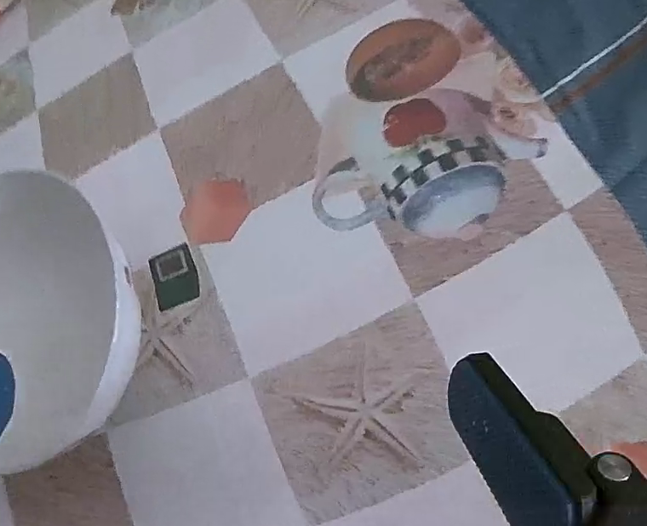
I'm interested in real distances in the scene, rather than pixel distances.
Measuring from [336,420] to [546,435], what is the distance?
0.11 meters

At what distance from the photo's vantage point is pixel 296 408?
0.18m

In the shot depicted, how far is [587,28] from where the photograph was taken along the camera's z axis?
7.90 inches

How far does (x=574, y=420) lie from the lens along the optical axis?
16.3 centimetres

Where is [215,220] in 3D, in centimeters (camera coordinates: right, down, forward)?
(-4.4, -1.8, 21.3)

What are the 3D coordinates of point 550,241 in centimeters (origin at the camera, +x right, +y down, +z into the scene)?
(8.5, -0.6, 18.2)

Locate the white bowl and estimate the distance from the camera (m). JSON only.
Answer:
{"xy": [22, 315], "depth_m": 0.190}

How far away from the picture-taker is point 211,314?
0.662 ft

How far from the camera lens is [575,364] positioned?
16.8 cm

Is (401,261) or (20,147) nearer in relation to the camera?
(401,261)

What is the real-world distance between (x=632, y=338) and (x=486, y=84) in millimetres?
117

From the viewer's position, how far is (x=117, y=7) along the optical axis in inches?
10.58

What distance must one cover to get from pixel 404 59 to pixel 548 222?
9.4 cm

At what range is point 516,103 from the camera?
0.653 ft

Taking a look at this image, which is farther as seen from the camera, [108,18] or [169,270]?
[108,18]

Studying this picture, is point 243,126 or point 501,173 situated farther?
point 243,126

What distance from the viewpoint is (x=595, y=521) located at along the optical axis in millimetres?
65

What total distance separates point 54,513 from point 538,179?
0.24m
